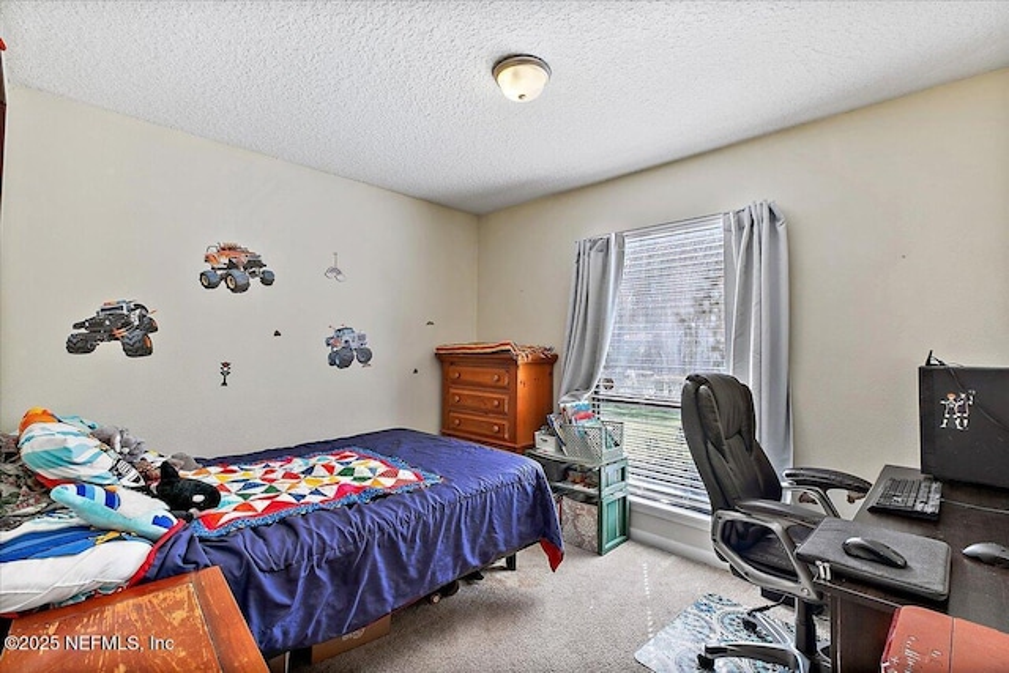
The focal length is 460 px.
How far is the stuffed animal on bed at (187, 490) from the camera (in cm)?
170.0
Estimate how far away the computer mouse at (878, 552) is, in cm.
102.6
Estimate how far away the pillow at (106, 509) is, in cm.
134.0
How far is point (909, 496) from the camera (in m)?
1.521
